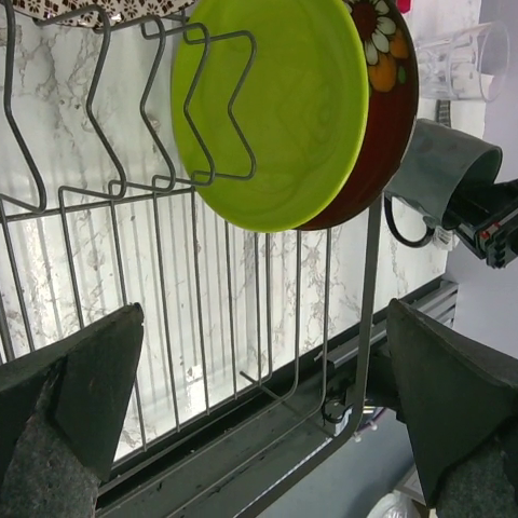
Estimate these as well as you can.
The dish rack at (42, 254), relative to the gripper: left side or right side? Reply in plain English.
=> I'm going with left.
Which direction and how far sideways to align the fingertips with the bowl at (378, 21)? Reply in plain English.
=> Close to 0.06 m right.
Where does the lime-green plate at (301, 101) sit laterally compared with the fingertips? Reply in plain English.
=> From here, 0.02 m right.
Tell me the distance from the viewpoint to the dish rack. Reply in plain English.
=> 0.26 m or so.
How much more must the gripper move forward for its fingers to be level with the bowl at (378, 21)? Reply in plain English.
=> 0.17 m forward.
How far forward until the jaws are level with the lime-green plate? Reply in plain English.
=> Roughly 0.14 m.
